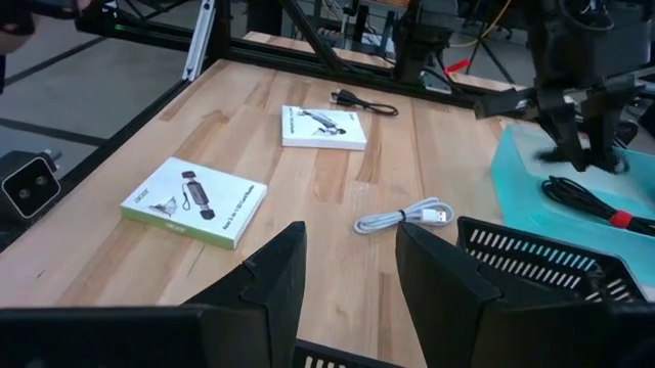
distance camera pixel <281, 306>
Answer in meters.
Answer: about 0.072 meters
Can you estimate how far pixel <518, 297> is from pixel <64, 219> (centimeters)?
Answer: about 37.5 centimeters
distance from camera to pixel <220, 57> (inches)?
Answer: about 24.9 inches
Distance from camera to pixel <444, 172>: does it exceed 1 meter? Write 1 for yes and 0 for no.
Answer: 0
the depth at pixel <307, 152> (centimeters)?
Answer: about 44.9 centimeters
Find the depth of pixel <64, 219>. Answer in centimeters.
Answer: about 31.1 centimeters
